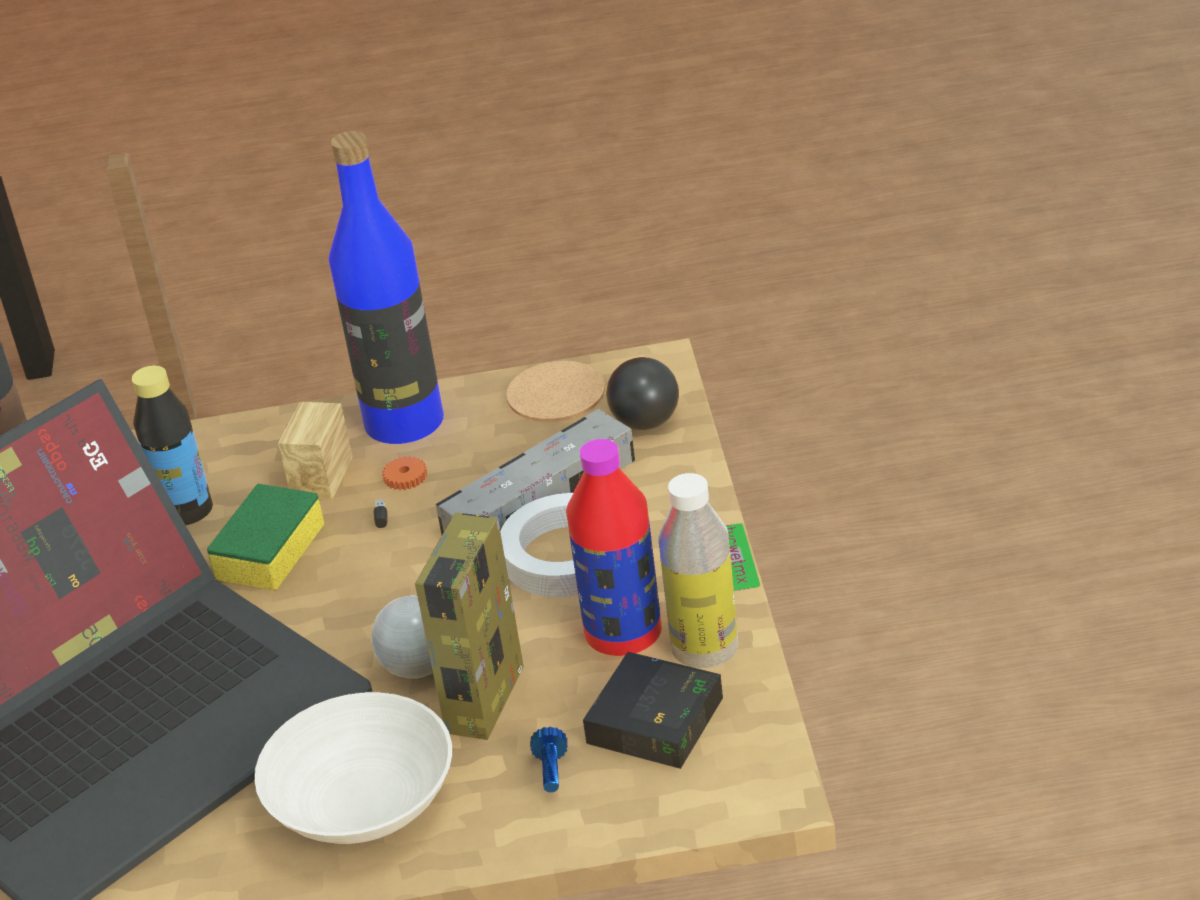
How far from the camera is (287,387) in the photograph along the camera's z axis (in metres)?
3.44

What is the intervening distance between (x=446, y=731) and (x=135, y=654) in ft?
1.03

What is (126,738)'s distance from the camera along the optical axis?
176.3cm

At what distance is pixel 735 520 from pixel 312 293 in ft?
6.11

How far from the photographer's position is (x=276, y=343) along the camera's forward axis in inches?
139.69

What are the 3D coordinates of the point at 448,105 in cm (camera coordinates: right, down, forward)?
(-28.2, -64.1, 413.0)

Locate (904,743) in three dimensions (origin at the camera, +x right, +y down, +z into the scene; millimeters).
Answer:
(370, 356, 2693)

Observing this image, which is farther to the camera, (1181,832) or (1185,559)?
(1185,559)

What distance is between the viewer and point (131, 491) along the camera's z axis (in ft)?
6.16

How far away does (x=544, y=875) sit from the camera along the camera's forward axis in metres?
1.62

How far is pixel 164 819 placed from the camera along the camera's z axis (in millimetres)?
1688

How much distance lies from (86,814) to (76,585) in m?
0.22

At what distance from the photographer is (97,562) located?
185.6 centimetres

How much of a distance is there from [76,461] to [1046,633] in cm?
141.2

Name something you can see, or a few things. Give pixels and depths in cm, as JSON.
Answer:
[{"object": "bottle", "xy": [381, 307], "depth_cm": 197.1}]

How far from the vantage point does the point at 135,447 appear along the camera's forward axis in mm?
1885

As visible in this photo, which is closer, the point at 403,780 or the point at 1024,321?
the point at 403,780
